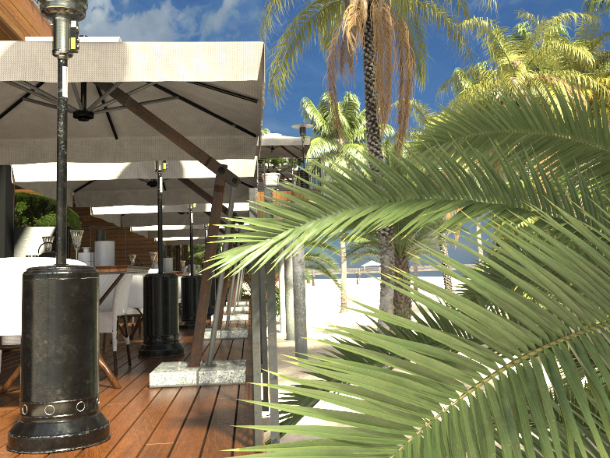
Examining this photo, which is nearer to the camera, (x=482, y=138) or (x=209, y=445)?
(x=209, y=445)

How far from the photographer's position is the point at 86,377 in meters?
2.86

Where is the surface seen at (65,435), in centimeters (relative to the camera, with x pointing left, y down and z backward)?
(93, 80, -275)

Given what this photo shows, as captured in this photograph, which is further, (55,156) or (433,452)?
(55,156)

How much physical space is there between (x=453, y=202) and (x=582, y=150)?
45.7 inches

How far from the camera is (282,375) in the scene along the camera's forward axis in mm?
1044

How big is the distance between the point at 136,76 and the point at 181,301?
6333 millimetres

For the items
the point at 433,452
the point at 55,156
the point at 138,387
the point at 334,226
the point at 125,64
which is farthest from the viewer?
the point at 55,156

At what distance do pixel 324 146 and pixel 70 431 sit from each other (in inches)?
1791

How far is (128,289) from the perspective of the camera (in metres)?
5.27

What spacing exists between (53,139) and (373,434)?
5319mm

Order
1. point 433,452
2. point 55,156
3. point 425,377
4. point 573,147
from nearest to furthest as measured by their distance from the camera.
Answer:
point 433,452, point 425,377, point 573,147, point 55,156

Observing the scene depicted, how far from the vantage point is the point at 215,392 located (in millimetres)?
4051

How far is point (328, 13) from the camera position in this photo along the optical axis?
19730 millimetres

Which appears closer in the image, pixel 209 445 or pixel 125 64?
pixel 209 445

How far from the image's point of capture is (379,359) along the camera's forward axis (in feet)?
3.74

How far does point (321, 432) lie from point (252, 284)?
5.27 feet

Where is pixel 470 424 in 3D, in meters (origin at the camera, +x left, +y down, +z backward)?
(-0.26, 0.31, -1.10)

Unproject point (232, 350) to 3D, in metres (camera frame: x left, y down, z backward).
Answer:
(0.67, 1.11, -6.44)

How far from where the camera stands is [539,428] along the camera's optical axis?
3.50 feet

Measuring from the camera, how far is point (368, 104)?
59.1 feet

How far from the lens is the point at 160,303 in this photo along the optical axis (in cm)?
609

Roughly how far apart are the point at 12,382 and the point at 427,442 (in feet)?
12.7
